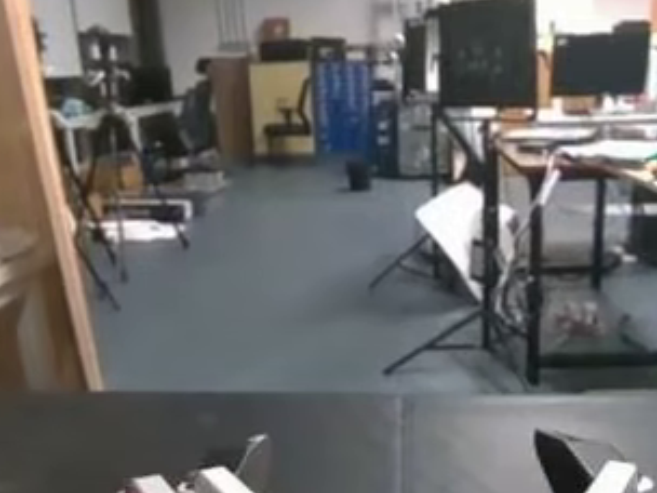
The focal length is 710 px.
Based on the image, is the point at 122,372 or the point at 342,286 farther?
the point at 342,286

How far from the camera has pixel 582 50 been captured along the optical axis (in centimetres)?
377.8

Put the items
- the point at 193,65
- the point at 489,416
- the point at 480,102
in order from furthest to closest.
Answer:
the point at 193,65, the point at 480,102, the point at 489,416

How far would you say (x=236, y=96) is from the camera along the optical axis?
765.4 cm

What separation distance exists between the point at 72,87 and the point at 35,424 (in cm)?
552.7

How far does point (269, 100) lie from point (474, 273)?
15.917 feet

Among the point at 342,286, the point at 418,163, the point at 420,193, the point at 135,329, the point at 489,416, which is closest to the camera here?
the point at 489,416

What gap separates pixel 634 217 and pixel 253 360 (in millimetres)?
2270

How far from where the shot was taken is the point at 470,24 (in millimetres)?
2148

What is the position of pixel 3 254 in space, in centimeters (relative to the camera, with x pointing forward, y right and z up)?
(120.7, -53.6, -1.4)

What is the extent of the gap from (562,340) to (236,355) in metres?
1.274

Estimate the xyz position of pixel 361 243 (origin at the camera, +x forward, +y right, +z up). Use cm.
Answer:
(438.6, 21.2, 1.6)

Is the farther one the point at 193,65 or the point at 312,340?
the point at 193,65

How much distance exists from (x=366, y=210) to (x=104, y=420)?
184.79 inches

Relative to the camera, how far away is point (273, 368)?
268.1cm

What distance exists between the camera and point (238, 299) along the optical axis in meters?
3.484

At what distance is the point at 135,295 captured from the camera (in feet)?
12.034

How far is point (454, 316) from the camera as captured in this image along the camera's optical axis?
9.949 feet

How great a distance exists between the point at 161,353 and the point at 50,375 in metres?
1.590

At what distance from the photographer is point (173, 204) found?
5197mm

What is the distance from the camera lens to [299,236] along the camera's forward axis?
460.7 cm

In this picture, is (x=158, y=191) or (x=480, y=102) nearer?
(x=480, y=102)

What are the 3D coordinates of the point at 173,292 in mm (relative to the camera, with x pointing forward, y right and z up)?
(3667, -780, -240)
